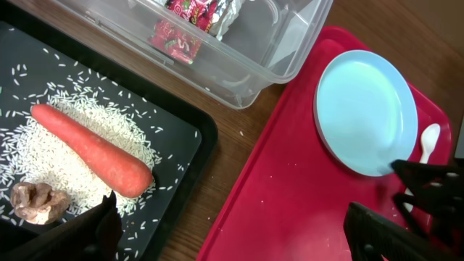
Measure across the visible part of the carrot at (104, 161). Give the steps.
Actual size: about 12.4 cm
Edge pixels: (35, 119), (147, 187)
Size in pixels = sqrt((147 - 35)^2 + (187 - 119)^2) = 131 px
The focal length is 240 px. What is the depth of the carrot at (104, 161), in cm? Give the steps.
Distance from the camera = focal length * actual size / size in pixels = 240 * 12.4 / 131 = 22.7 cm
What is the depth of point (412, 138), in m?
0.356
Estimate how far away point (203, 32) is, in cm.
18.8
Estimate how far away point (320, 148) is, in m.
0.327
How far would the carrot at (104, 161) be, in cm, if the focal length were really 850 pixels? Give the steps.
Distance from the camera = focal length * actual size / size in pixels = 850 * 12.4 / 131 = 80.5 cm
